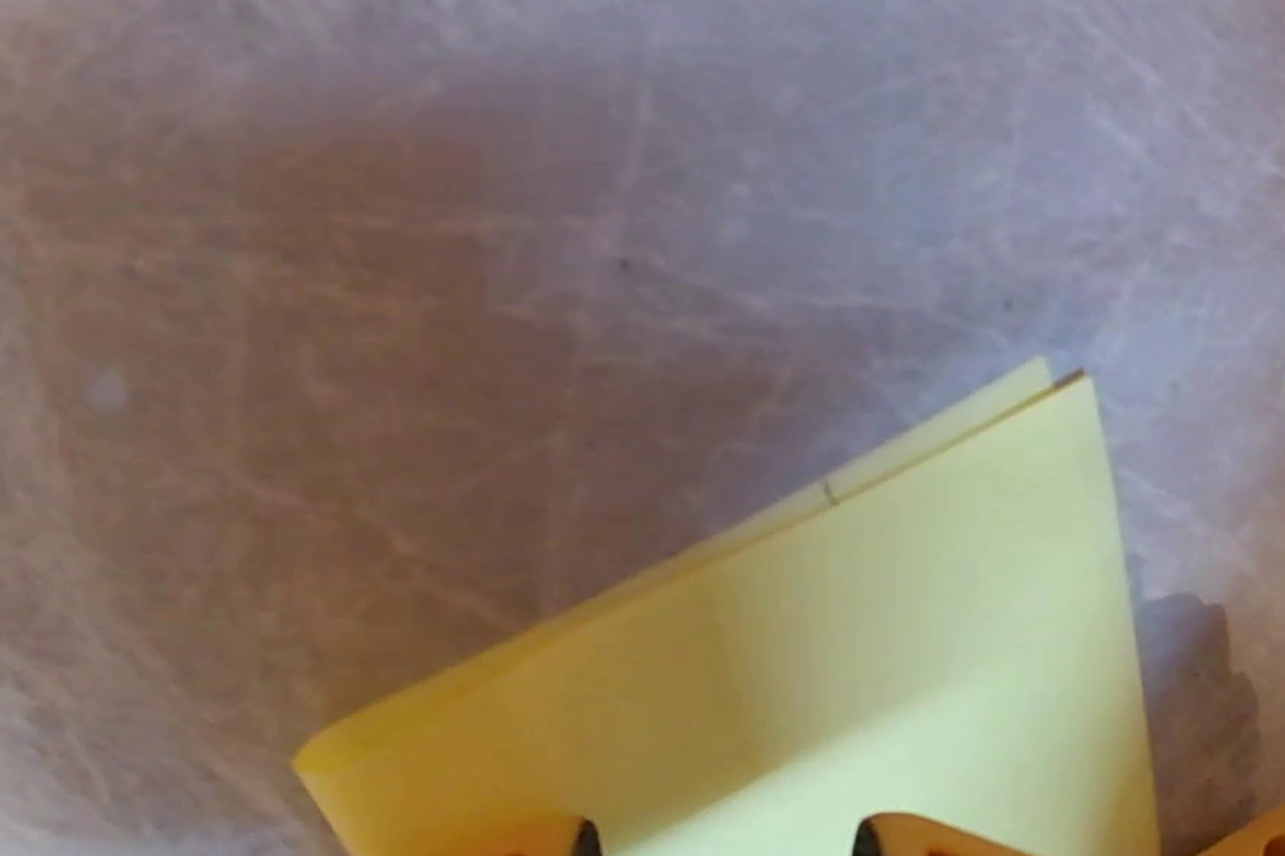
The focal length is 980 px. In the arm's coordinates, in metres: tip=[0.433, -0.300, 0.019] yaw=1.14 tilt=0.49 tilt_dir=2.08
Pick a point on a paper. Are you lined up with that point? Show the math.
Paper: pixel (923, 646)
Where the gripper would land: (626, 777)
Offset right in the picture ≈ 0.036 m
Offset up in the picture ≈ 0.011 m
Picture right, in the arm's axes = (cos(yaw), sin(yaw)) = (cos(1.14), sin(1.14)) = (0.418, 0.909)
Picture up, in the arm's axes = (-sin(yaw), cos(yaw)) = (-0.909, 0.418)
Move = offset right × picture right + offset up × picture up = 0.036 × (0.418, 0.909) + 0.011 × (-0.909, 0.418) = (0.005, 0.037) m
Goal = tip + move = (0.433, -0.300) + (0.005, 0.037) = (0.438, -0.263) m
Length of the move = √(0.005² + 0.037²) = 0.037 m
Lined up (within 0.02 m)? 0.037 ≥ 0.02, so no
